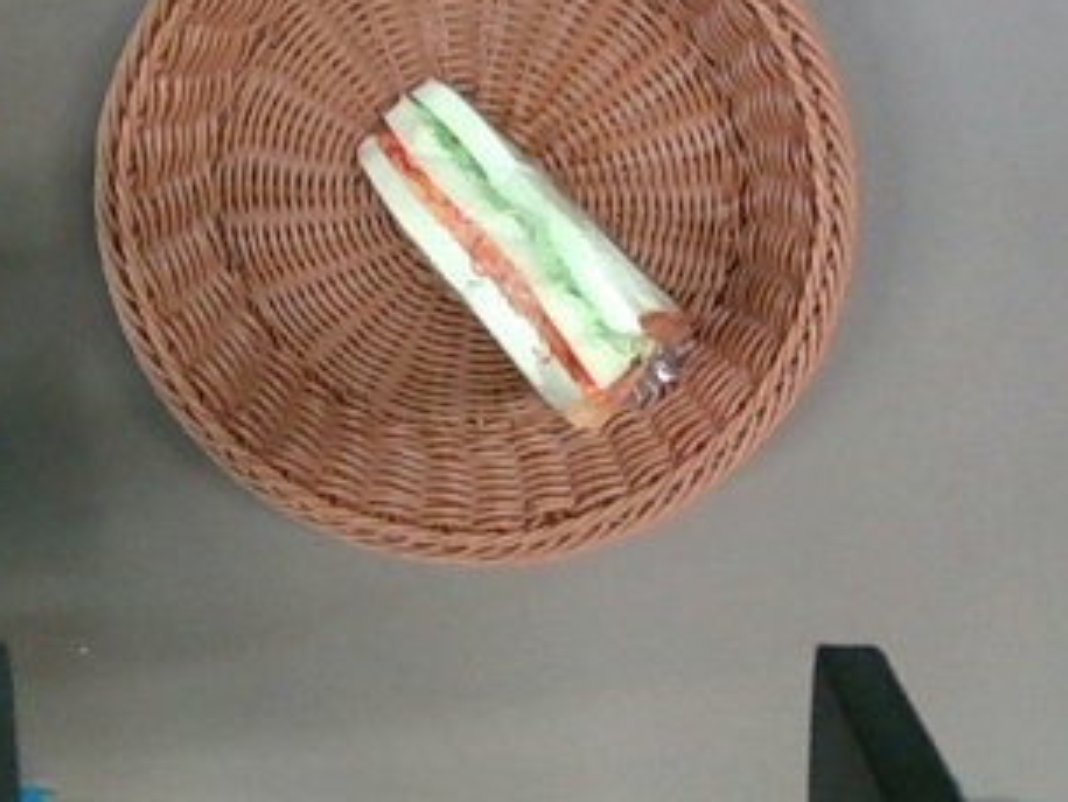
So between the sandwich and the basket at (236,281), which one is the smaller item in reality? Answer: the sandwich
Tell me the move, in the camera's own directions (left/right, up/down, forward/back), that brings the sandwich at (523,250) to where the basket at (236,281) is. Give it in m. Answer: left: 0.121 m, then down: 0.014 m, then forward: 0.084 m
